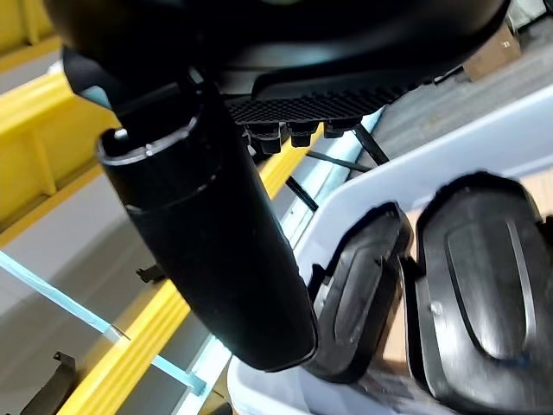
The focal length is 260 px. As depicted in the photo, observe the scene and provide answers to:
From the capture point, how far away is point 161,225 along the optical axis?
0.199ft

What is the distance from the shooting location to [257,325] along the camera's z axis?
84 mm

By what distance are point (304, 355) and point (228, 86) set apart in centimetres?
9.6

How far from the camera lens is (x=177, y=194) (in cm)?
5.8

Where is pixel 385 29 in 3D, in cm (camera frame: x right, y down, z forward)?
(2.1, -3.5, 4.9)

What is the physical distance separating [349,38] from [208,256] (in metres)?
0.06

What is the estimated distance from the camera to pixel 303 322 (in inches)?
3.68

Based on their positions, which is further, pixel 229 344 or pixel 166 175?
pixel 229 344

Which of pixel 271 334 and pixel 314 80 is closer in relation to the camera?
pixel 314 80

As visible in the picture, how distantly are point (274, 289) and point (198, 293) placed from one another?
2.2 centimetres

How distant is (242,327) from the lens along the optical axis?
0.08 metres

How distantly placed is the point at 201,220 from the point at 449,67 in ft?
0.21

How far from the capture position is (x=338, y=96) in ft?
0.22

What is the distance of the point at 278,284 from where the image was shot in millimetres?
80

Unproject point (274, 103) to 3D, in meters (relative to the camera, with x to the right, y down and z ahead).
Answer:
(0.000, -0.031, 0.071)

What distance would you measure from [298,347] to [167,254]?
0.06m

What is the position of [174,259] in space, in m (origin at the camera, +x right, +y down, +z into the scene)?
(-0.026, 0.011, 0.066)

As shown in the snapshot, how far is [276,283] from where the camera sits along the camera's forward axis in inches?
3.14

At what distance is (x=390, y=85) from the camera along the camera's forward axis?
0.06 metres

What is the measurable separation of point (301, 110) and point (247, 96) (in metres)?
0.02
